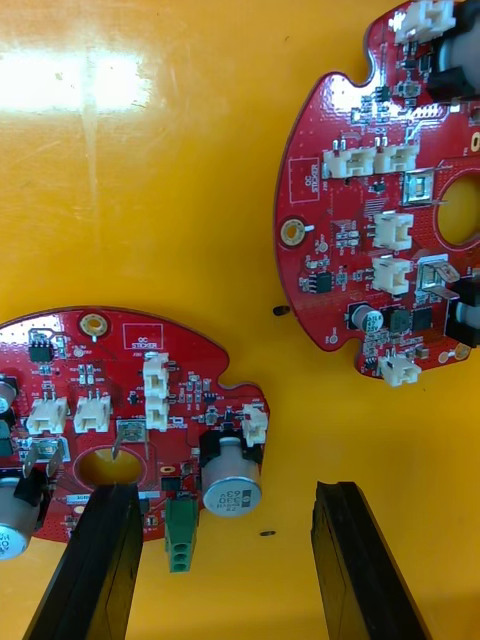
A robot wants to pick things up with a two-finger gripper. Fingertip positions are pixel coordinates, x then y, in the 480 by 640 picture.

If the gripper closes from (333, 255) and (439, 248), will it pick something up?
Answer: Yes

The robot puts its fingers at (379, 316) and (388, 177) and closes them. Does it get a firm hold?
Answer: No

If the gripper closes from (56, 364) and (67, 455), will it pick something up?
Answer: Yes

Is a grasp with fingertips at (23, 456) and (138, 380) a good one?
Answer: No

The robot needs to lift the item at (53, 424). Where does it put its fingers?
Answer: [[46, 346], [75, 469]]

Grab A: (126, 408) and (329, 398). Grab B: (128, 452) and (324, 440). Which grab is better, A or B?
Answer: B

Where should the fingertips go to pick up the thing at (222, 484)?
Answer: [[131, 462], [321, 445]]

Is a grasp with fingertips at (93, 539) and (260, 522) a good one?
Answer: Yes

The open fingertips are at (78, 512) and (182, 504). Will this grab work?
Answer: No

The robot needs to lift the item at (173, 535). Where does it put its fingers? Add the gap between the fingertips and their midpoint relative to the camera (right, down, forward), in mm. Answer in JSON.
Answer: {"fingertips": [[130, 535], [226, 526]], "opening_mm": 31, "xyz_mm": [-17, 72, 127]}

